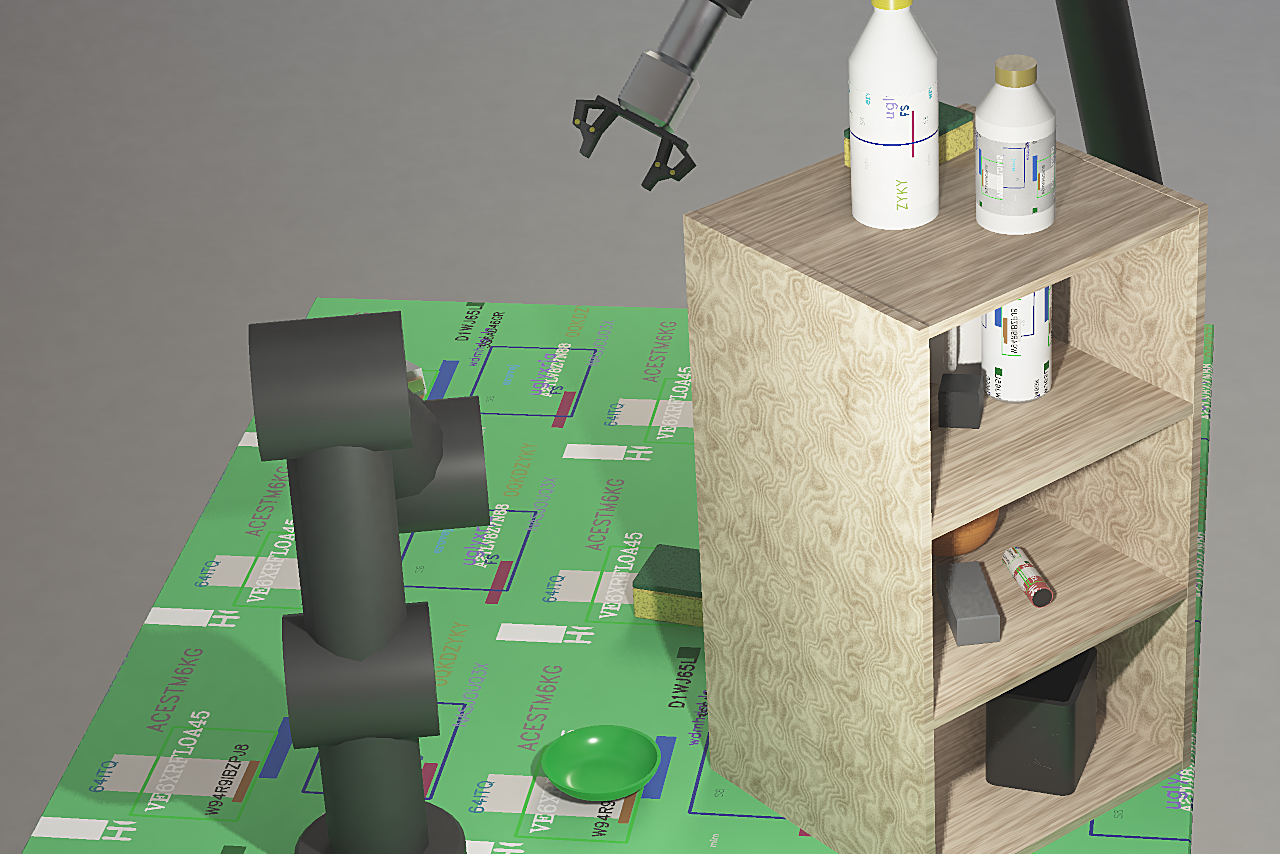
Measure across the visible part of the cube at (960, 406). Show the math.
Real span ≈ 4.0 cm
Edges: (959, 427), (962, 374)
Span in pixels = √((962 − 959)² + (427 − 374)²) = 53 px
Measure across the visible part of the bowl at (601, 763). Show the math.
Real span ≈ 9.5 cm
Edges: (542, 763), (659, 763)
Span in pixels = 659 − 542 = 117 px
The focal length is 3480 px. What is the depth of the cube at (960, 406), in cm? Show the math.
Depth = focal length × real span / span in pixels = 3480 × 4.0 / 53 = 262.6 cm
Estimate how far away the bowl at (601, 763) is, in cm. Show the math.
Depth = focal length × real span / span in pixels = 3480 × 9.5 / 117 = 282.6 cm
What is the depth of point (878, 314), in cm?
244.6
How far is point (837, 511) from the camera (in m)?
2.570
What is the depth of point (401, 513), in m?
2.665
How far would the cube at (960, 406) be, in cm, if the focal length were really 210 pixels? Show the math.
Depth = focal length × real span / span in pixels = 210 × 4.0 / 53 = 15.8 cm
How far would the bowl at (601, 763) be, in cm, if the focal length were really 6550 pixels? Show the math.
Depth = focal length × real span / span in pixels = 6550 × 9.5 / 117 = 531.8 cm
